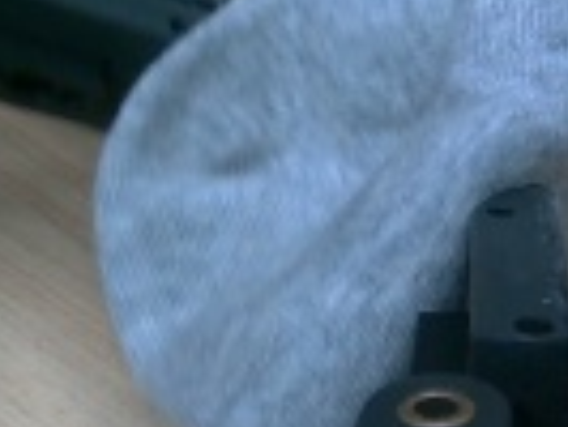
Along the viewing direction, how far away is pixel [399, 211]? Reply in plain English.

Around 93 millimeters.

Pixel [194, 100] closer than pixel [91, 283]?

Yes

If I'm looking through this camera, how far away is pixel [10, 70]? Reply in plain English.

Pixel [10, 70] sits about 135 millimeters away.

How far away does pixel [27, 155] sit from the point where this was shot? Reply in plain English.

Roughly 169 millimeters from the viewpoint.

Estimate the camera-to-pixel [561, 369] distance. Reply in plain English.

Approximately 71 millimeters.

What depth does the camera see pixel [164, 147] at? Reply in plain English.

Estimated at 109 millimeters.

